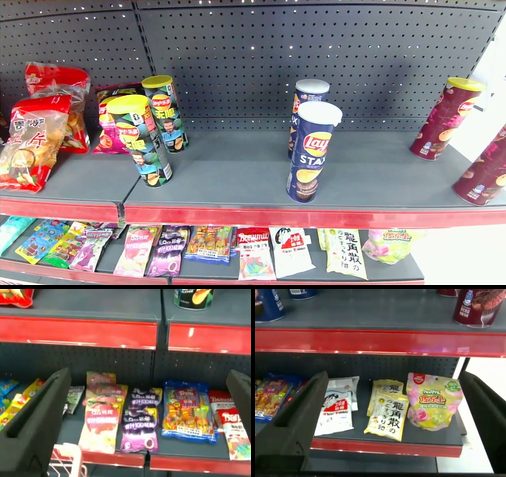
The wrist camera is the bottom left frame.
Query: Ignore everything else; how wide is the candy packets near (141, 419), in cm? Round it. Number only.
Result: 11
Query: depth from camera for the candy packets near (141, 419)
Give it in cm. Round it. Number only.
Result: 66
